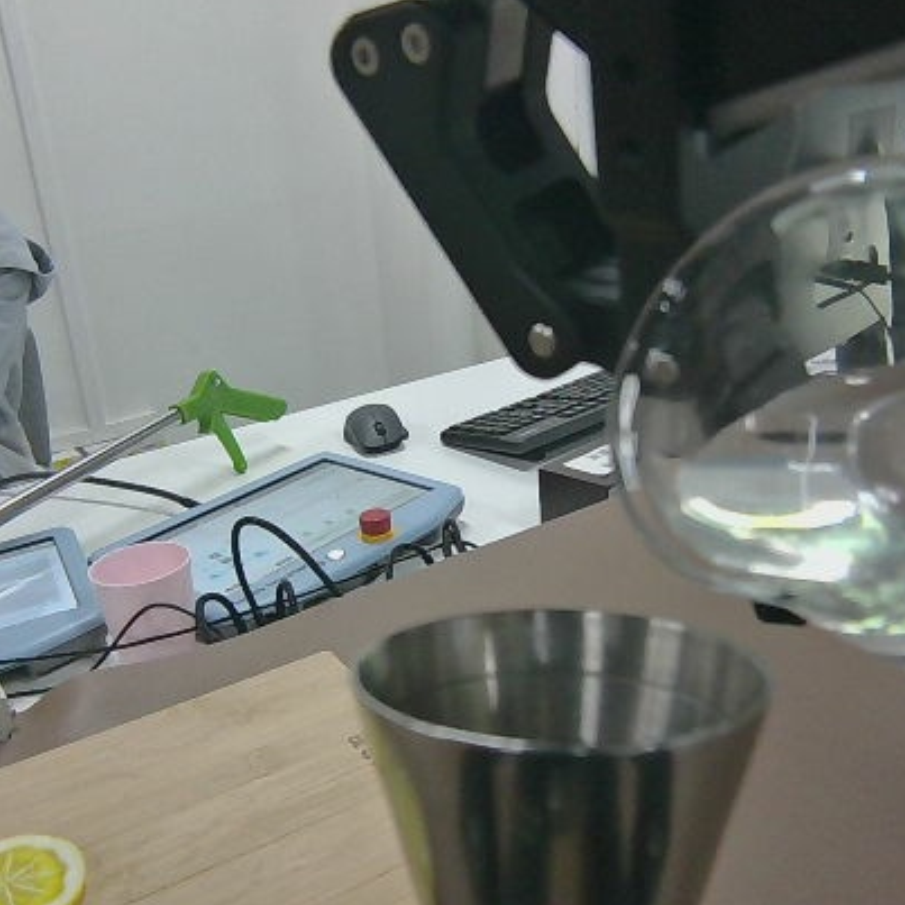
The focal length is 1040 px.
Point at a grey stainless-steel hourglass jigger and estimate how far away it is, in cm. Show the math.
Position in the image: (562, 791)
Edge pixels: (391, 811), (730, 811)
Size in the image = 730 - 391 = 339 px
True size ≈ 3.9 cm
Depth = focal length × true size / size in the image = 1040 × 3.9 / 339 = 12.0 cm
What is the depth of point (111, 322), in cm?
247.7
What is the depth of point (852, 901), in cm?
40.6
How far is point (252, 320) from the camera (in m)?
2.68
